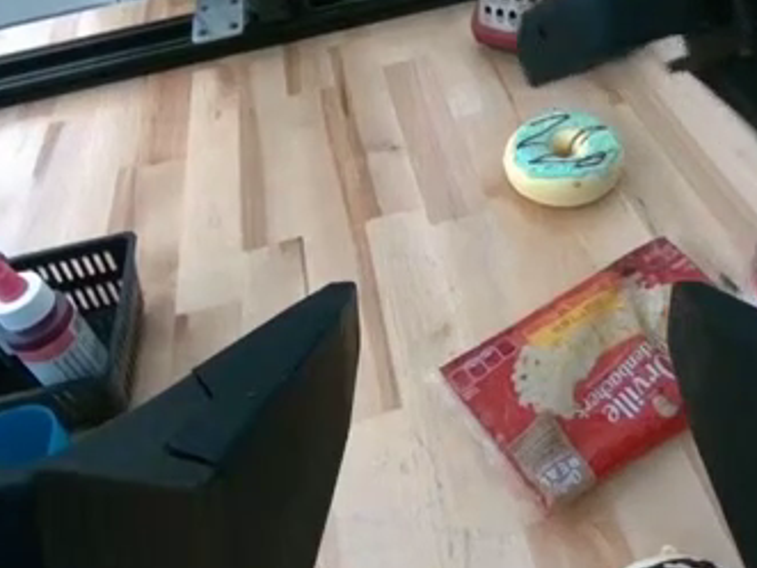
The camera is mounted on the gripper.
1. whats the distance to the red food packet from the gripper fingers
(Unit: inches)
11.6
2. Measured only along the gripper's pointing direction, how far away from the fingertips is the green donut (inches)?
15.3
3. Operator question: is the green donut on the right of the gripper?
yep
